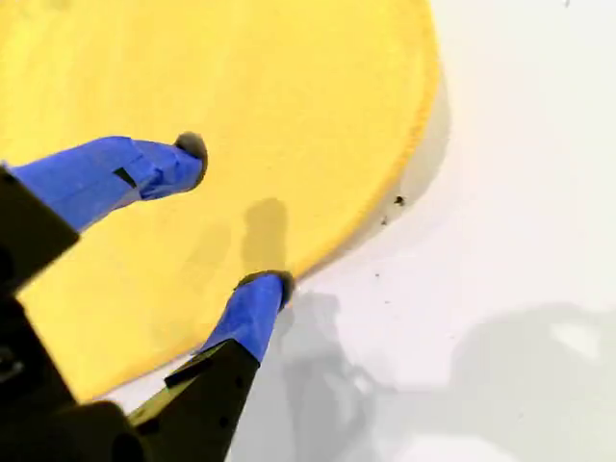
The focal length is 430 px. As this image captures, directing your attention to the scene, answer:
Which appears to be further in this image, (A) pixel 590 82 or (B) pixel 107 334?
(B) pixel 107 334

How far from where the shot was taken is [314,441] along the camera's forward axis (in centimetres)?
17.6

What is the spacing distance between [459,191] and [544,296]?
4.4 centimetres

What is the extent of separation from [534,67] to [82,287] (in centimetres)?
23.1

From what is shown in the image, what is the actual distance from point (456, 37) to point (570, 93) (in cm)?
4.3

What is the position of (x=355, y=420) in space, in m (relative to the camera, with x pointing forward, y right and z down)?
(0.168, 0.017, 0.073)

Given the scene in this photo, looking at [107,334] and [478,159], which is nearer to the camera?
[478,159]

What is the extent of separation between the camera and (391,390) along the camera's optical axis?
0.16 metres

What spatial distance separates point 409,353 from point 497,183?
68mm

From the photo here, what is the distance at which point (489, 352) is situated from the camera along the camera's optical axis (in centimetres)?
14.6

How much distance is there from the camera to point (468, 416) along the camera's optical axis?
5.85 inches

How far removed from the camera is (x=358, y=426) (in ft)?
0.55

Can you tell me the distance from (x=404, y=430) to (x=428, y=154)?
10.1 centimetres

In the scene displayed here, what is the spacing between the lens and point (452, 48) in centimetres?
15.5

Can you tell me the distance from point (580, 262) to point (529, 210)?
22mm

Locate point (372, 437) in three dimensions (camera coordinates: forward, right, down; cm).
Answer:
(16.4, 2.3, 7.8)

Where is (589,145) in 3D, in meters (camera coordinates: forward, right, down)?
(0.135, 0.086, -0.026)

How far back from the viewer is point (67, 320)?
23.6cm

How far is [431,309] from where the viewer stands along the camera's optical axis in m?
0.16

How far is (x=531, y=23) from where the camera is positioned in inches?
5.65
